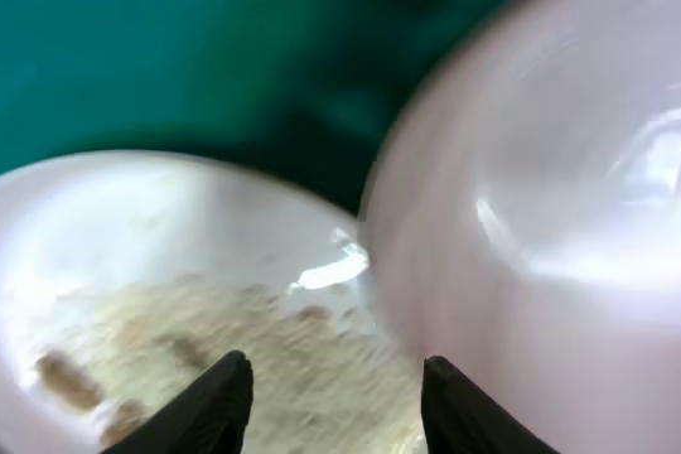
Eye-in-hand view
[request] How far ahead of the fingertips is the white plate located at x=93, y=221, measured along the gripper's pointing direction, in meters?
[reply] 0.042 m.
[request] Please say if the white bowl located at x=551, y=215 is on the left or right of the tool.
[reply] Right.
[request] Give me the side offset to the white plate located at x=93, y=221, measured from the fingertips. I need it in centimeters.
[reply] Left by 7.4 cm.
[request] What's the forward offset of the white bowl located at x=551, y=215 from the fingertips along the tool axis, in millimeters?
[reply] 33 mm.
